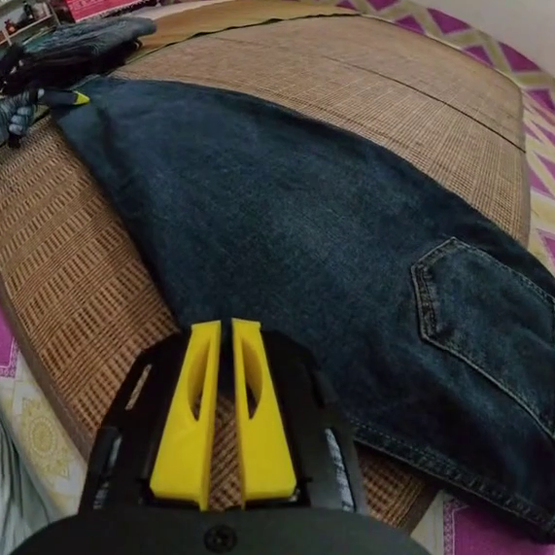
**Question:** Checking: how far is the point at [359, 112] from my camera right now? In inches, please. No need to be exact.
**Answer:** 17 in

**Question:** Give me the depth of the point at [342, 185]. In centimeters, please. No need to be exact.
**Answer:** 29 cm

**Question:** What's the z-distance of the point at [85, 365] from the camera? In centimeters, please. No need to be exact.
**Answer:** 19 cm

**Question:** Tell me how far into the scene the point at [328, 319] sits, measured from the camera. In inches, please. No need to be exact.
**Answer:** 8 in

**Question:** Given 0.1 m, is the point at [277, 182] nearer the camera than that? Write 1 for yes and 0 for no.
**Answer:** 0

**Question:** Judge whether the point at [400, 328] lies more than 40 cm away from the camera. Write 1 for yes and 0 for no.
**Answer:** 0

